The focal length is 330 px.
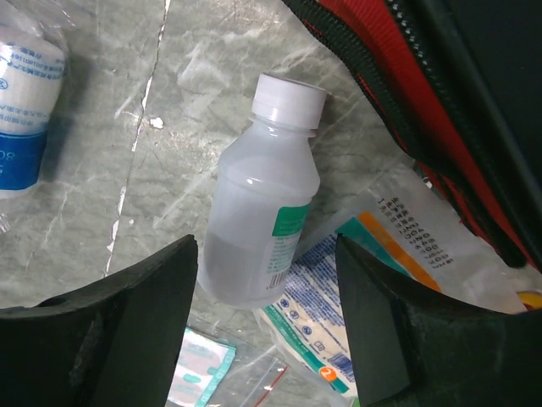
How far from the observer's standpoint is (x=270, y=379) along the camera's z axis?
0.23 metres

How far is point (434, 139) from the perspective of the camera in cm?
9.6

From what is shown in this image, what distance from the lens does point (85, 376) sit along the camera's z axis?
6.6cm

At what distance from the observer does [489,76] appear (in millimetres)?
69

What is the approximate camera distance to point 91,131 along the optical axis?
0.18 meters

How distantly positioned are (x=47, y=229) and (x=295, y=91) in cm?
17.7

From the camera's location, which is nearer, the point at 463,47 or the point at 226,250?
the point at 463,47

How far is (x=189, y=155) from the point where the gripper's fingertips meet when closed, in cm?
6.5

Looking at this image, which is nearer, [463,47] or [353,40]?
[463,47]

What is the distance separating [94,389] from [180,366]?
0.17 m

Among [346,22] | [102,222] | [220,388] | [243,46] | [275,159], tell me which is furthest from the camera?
[220,388]

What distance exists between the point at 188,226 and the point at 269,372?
11.5 cm

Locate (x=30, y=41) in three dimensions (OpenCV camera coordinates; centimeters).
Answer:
(-10.5, -6.8, 14.0)

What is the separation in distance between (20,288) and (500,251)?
0.900 ft

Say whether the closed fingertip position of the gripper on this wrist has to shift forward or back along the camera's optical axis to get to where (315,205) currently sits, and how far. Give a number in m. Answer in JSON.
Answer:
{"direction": "forward", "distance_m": 0.029}

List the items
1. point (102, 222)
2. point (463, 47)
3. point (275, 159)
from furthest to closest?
point (102, 222) → point (275, 159) → point (463, 47)

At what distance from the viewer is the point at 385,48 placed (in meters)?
0.08

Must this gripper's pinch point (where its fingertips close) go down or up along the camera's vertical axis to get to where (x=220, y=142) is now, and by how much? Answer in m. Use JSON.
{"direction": "up", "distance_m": 0.049}

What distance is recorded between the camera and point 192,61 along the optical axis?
159 millimetres

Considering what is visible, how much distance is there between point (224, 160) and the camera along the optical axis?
5.51 inches

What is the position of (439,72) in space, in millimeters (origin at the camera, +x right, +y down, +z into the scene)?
(34, -27, 69)

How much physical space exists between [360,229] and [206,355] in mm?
135

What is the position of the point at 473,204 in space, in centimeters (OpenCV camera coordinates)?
(6.2, 0.1, 10.5)

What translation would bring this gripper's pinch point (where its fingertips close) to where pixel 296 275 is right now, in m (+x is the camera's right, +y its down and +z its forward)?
(0.016, 0.022, 0.034)

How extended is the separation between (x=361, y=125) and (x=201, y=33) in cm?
8.6

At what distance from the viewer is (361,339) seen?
0.335 feet

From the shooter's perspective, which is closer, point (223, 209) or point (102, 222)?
point (223, 209)
